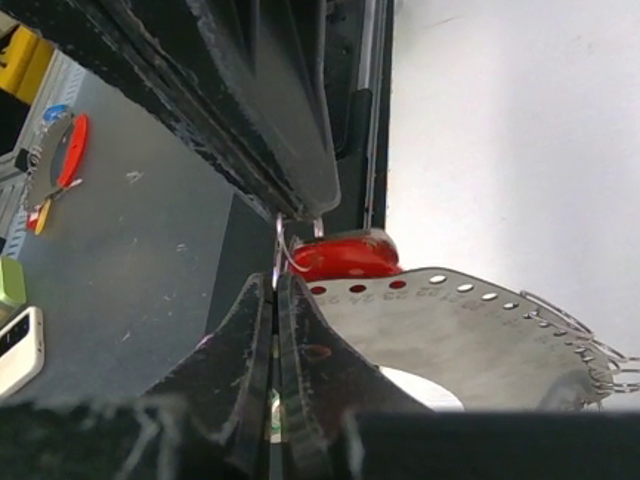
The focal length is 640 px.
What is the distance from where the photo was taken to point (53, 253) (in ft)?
2.24

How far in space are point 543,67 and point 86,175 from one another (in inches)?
20.21

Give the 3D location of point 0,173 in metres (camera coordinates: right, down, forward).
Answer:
(-0.430, -0.089, 0.827)

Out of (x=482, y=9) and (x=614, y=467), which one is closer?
(x=614, y=467)

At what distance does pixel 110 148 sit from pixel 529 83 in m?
0.48

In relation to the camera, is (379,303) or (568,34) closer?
(379,303)

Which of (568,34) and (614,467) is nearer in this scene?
(614,467)

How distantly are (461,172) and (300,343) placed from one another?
1.149 ft

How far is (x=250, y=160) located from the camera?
0.13 meters

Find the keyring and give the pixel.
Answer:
(636,371)

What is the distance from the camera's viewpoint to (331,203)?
0.14 m

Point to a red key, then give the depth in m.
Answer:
(345,257), 0.153 m

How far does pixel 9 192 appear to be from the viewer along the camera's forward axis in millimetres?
817

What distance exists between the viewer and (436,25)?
50.8cm

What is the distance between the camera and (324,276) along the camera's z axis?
6.09 inches

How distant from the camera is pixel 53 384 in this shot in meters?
0.58

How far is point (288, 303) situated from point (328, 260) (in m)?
0.04

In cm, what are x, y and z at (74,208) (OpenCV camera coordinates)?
(-27.7, -3.5, 70.1)

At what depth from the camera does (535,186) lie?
1.294 feet
